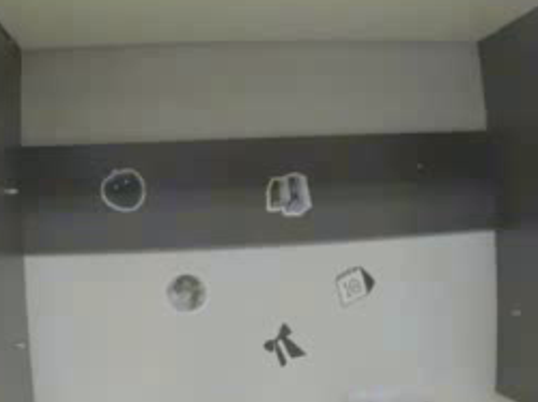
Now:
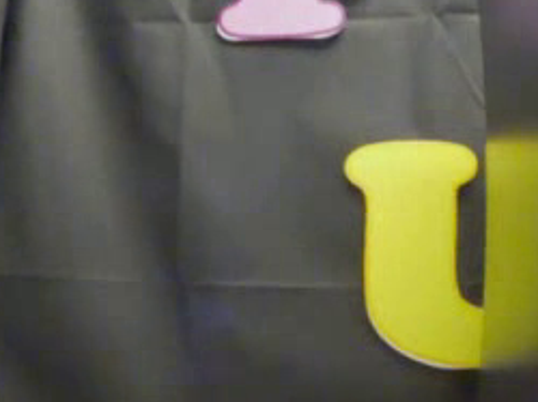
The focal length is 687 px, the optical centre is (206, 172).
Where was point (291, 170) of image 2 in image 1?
out of view
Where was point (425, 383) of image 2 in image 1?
hidden
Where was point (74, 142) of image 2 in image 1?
out of view
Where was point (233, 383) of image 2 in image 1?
out of view
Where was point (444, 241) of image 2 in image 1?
hidden
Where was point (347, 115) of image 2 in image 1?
out of view
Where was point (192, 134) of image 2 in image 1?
out of view
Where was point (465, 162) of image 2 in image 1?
hidden
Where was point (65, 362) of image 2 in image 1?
out of view
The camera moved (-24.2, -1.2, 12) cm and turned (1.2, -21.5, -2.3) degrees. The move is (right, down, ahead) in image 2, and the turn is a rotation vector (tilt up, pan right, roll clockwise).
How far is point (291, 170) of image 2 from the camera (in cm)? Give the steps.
Same point in image 1: out of view, so can't triangulate
Depth by eye ≈ 98.5 cm
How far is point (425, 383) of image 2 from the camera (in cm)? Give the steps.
Same point in image 1: hidden, so can't triangulate
Depth by eye ≈ 87.9 cm
